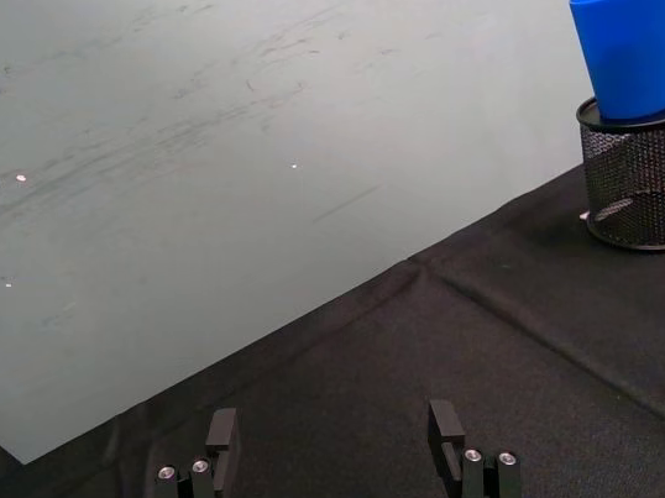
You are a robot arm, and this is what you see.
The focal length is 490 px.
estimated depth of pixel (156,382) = 737 mm
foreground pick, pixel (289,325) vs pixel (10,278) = pixel (289,325)
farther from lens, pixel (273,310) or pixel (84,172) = pixel (273,310)
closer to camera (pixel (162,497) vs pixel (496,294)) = pixel (162,497)
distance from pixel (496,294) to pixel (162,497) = 291 mm
